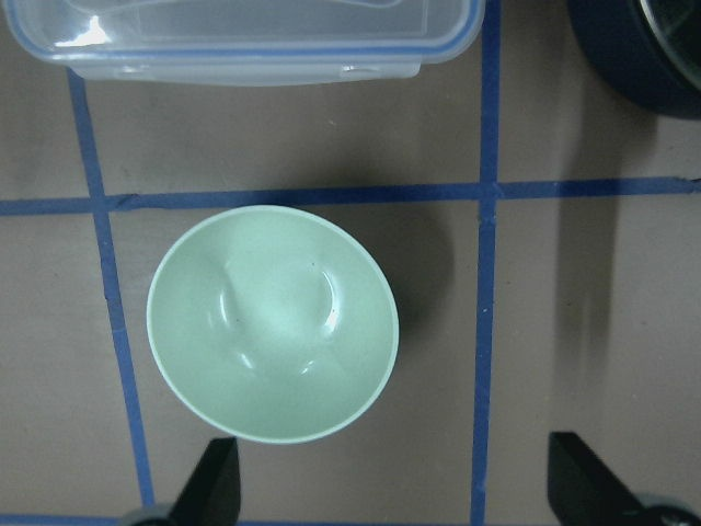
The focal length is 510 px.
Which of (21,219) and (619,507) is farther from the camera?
(21,219)

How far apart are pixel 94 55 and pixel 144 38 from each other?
0.023 meters

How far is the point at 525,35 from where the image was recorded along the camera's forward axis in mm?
275

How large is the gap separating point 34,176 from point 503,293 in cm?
29.8

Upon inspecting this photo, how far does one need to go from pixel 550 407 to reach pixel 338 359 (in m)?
0.142

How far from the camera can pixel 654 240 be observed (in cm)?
29.8

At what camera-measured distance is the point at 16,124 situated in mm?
307

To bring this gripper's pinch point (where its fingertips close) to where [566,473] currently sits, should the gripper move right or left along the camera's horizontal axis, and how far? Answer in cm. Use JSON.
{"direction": "right", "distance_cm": 4.4}

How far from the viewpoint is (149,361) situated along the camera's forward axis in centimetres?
34.3

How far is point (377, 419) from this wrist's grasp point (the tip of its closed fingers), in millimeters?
189

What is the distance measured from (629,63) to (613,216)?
0.303 ft

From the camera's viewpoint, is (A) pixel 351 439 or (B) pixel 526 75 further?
(A) pixel 351 439

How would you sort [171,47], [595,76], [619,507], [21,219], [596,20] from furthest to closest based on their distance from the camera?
[21,219], [595,76], [596,20], [171,47], [619,507]

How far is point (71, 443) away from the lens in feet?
1.196

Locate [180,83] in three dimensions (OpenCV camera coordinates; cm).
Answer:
(-10.0, -10.4, 29.5)

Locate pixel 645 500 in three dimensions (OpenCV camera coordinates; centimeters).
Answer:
(19.8, 16.1, 34.3)

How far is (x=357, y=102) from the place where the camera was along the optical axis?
0.290 meters

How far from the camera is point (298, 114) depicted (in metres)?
0.294

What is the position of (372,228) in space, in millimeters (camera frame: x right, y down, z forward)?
(12, -21, 309)

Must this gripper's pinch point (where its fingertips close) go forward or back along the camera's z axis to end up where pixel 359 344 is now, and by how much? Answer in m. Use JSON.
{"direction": "forward", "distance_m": 0.145}

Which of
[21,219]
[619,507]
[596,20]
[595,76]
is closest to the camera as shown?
[619,507]

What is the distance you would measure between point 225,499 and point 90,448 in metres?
0.291

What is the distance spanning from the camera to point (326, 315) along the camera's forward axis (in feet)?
1.051

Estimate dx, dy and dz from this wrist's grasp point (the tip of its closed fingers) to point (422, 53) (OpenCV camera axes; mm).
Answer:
(17, -144, 50)

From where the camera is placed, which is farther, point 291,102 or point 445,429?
point 445,429

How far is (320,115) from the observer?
0.294 metres
